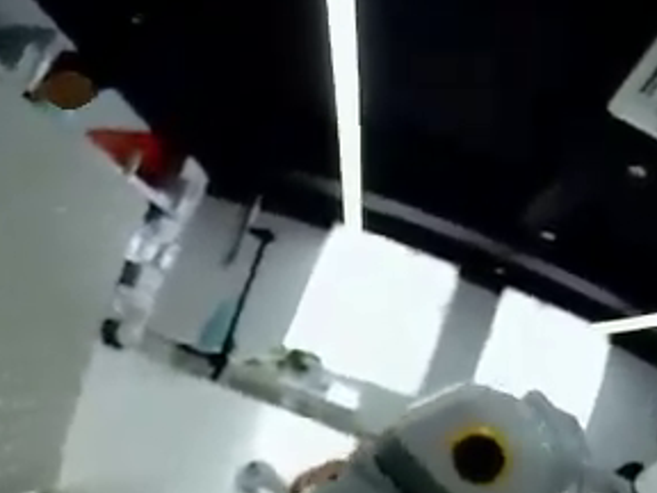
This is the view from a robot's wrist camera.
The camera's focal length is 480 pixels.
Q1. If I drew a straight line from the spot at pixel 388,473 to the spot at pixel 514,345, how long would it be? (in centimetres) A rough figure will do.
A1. My estimate is 546 centimetres.

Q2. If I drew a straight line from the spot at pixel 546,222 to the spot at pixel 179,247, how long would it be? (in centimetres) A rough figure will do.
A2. My estimate is 387 centimetres.

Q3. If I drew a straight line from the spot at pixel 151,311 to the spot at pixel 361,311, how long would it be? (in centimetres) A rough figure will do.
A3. My estimate is 241 centimetres.

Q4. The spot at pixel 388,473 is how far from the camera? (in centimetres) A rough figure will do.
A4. Roughly 20 centimetres.

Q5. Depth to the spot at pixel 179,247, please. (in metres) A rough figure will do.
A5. I'd say 5.36 metres.

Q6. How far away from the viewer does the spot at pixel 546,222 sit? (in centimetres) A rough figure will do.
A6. Around 411 centimetres.

